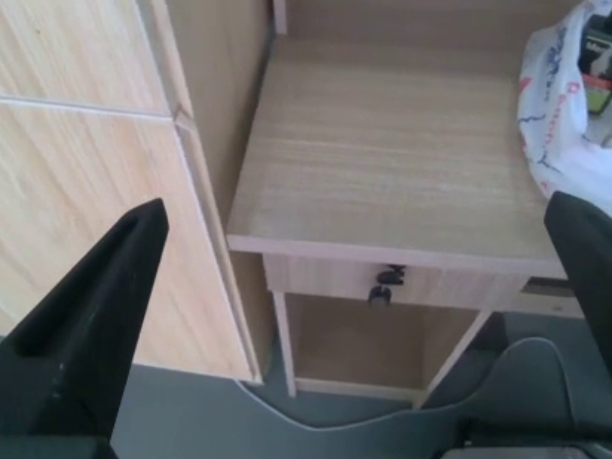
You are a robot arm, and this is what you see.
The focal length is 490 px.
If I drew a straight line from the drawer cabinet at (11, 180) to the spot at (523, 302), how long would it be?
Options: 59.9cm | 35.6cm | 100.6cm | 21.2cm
59.9cm
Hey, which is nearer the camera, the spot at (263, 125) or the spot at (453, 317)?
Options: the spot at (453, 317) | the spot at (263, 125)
the spot at (263, 125)
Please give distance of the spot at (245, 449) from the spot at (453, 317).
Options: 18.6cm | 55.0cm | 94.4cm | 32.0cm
55.0cm
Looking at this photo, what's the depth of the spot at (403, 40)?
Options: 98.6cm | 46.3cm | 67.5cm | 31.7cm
67.5cm
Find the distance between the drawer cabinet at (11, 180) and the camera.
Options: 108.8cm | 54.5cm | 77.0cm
54.5cm
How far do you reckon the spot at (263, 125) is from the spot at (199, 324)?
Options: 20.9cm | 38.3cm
38.3cm
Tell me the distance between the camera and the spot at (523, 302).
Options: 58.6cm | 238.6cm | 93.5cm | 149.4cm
58.6cm
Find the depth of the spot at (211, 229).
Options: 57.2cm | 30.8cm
57.2cm
